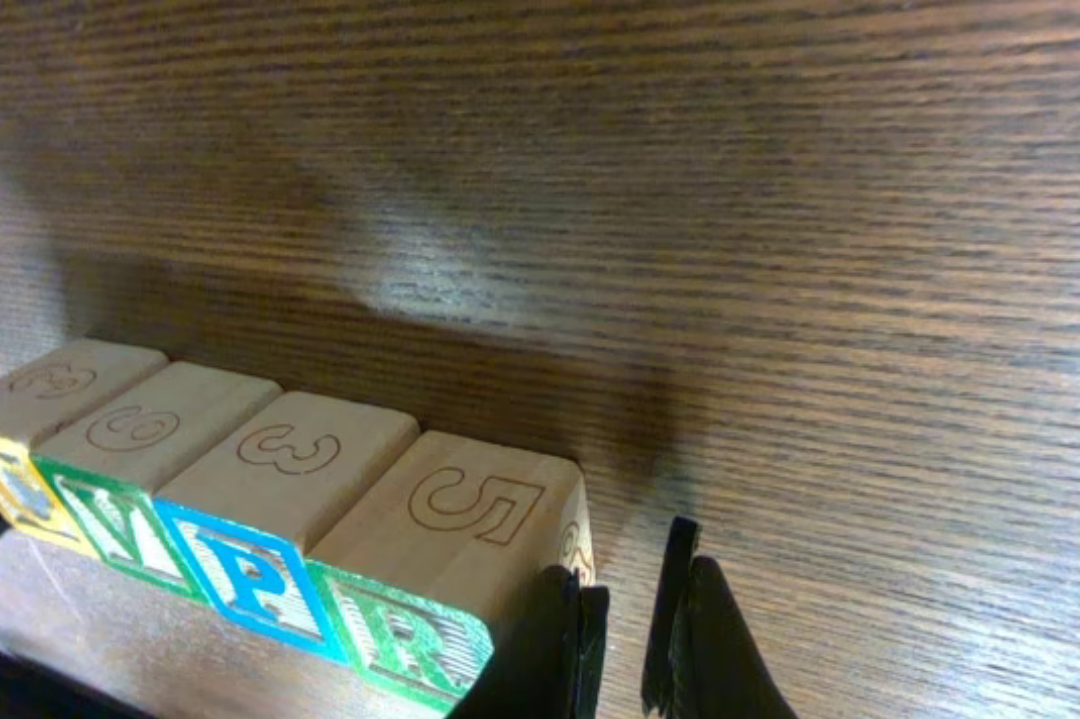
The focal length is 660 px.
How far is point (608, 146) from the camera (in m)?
0.074
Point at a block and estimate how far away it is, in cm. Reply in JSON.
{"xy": [19, 411], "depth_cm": 11.6}
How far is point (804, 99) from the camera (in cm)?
6.4
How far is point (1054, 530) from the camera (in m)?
0.077
